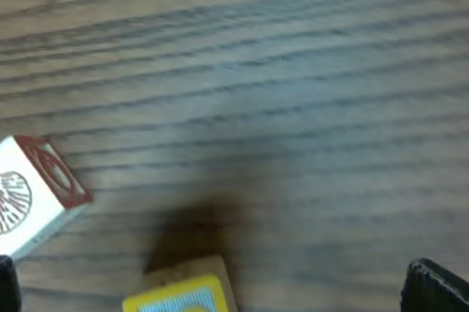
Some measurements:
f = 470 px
<question>Along the tool's pointing axis, how far past the tip is the pale wooden cube at pixel [13, 199] (cm)? Roughly is fine. Use a full sentence.</question>
<answer>Only counting the approach direction, the pale wooden cube at pixel [13, 199] is forward of the fingertip plane by 5 centimeters.</answer>
<question>Is the pale wooden cube at pixel [13, 199] leftward or rightward of the gripper? Use a full sentence.</question>
<answer>The side of the gripper that the pale wooden cube at pixel [13, 199] is on is the left.</answer>
